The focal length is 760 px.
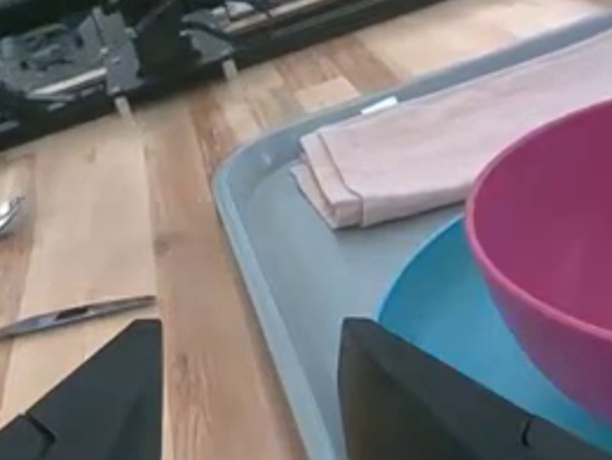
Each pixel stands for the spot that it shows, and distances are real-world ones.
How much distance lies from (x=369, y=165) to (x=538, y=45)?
0.162 metres

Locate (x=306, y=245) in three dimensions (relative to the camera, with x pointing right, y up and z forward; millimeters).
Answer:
(-2, -8, 428)

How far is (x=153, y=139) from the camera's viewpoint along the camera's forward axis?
632mm

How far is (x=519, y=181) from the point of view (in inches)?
11.16

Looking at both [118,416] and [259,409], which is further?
[259,409]

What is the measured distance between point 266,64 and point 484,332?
1.560 ft

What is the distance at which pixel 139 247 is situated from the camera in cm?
47.7

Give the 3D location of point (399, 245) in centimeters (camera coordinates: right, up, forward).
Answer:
(4.7, -0.8, 40.9)

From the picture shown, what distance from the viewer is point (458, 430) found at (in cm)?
7.5

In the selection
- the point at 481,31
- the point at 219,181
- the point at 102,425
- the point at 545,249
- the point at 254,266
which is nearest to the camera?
the point at 102,425

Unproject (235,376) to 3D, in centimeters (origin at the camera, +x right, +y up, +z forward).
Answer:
(-3.4, -6.8, 35.3)

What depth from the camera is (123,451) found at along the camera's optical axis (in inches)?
2.78

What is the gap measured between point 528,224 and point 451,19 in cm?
46.1

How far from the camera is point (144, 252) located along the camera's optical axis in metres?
0.474

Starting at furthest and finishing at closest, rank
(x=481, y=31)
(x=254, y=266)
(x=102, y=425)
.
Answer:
1. (x=481, y=31)
2. (x=254, y=266)
3. (x=102, y=425)

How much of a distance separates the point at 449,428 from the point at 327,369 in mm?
266

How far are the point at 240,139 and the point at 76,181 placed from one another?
0.140 m

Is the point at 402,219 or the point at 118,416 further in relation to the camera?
the point at 402,219

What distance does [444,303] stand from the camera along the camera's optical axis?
0.317m

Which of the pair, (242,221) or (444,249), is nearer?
(444,249)

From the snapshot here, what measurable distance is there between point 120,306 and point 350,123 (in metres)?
0.190

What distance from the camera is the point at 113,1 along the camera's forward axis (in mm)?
678

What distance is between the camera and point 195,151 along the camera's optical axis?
59.1cm
